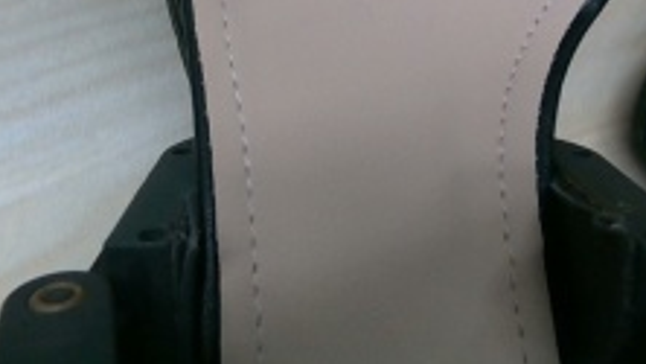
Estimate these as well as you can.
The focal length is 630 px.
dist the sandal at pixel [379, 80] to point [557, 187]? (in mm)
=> 28
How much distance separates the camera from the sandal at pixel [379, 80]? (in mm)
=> 82
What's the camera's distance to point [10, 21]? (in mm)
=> 165
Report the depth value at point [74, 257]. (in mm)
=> 163
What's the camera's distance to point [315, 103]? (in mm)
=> 81
